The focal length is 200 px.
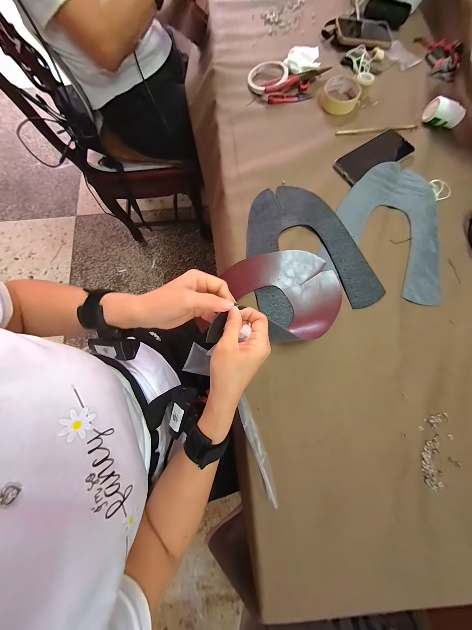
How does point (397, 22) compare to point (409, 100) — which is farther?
point (397, 22)

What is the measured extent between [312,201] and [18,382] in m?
0.485

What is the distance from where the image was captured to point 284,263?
1.201ft

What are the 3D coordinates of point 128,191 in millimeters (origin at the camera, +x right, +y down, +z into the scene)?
(-433, -496, 809)

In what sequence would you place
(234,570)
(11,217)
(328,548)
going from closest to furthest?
(328,548)
(234,570)
(11,217)

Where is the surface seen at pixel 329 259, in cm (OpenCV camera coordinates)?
(17.3, -10.3, 37.3)

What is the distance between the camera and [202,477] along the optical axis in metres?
0.250

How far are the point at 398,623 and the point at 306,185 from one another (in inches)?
43.52

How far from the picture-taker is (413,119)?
44.8 cm

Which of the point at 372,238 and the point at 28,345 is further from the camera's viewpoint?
the point at 372,238

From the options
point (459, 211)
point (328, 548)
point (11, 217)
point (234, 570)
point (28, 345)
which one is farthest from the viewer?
point (11, 217)

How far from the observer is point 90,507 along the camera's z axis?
0.153m

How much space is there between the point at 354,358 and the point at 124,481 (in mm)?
375

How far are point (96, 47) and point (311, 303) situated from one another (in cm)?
71.4

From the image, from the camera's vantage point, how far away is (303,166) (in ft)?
1.380

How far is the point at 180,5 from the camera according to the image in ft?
1.635

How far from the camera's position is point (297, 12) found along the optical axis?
0.532m

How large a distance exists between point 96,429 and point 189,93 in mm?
817

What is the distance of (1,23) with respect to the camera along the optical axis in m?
0.525

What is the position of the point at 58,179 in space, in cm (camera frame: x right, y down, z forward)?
(-108.3, -82.7, 122.8)

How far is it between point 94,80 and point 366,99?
0.698 metres

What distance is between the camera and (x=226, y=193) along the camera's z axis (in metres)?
0.412

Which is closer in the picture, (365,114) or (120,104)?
(365,114)
